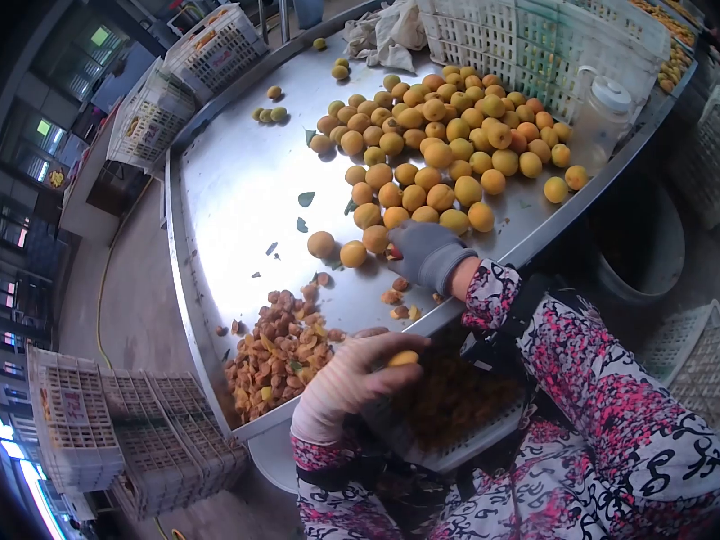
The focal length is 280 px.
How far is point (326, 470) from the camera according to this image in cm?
24.6

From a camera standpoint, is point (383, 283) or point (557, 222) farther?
point (383, 283)

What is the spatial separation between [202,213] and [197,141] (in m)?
0.366

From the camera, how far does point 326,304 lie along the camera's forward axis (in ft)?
1.500

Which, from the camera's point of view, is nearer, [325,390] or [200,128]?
[325,390]

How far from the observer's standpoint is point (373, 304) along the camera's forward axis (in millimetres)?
433

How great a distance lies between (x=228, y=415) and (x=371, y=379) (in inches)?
14.61

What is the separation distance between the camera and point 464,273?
0.289 m

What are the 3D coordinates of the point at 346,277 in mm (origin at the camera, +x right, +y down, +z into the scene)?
(-23, 13, 458)

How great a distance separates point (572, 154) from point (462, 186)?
8.91 inches

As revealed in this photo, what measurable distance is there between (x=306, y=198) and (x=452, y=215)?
0.935 feet

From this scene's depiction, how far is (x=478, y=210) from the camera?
375 millimetres

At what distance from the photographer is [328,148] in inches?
20.85

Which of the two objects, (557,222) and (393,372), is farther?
(557,222)

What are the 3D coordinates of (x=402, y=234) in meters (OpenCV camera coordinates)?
(0.051, -0.043, 0.328)

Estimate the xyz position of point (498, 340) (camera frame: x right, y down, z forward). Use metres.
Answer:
(0.143, 0.073, 0.254)

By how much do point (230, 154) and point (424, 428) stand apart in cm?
87.5

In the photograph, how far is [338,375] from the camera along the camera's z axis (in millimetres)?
259

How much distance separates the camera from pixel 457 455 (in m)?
0.425

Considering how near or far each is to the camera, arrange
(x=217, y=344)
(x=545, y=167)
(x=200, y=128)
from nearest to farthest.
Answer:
(x=545, y=167), (x=217, y=344), (x=200, y=128)

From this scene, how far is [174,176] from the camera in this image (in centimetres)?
71.8

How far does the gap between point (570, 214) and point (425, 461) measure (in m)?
0.558

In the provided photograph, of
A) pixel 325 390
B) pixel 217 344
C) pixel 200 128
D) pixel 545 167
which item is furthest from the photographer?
pixel 200 128
